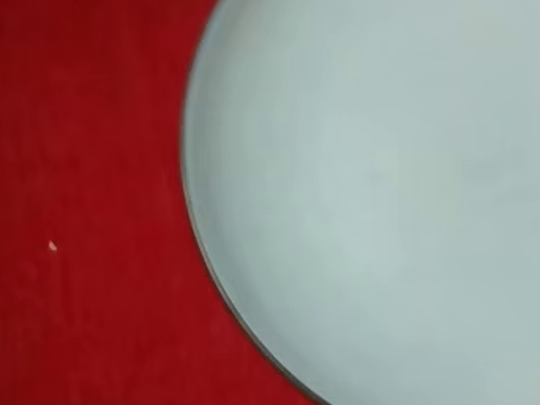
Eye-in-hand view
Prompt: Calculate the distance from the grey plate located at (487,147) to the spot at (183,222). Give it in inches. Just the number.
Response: 4.5

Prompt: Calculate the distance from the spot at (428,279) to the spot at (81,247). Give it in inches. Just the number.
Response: 4.8

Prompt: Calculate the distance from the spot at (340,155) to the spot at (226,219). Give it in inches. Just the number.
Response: 1.9

